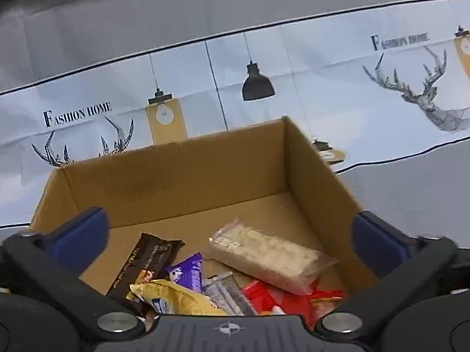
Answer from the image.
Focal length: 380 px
1. Quick one: depth of the yellow packet, in mm? Leave out the unit.
293
2. The pale rice-crisp bar at (269, 252): how wide, in mm? Leave out the unit.
44
3. Could you estimate how far the pale rice-crisp bar at (269, 252) is from the camera, in mm? Leave out the unit.
336
4. I'd like to know which is nearer the camera: the dark chocolate bar at (147, 260) or the silvery stick pack.
silvery stick pack
5. Okay, the open cardboard box versus the purple wrapper: which one's closer to the camera?
purple wrapper
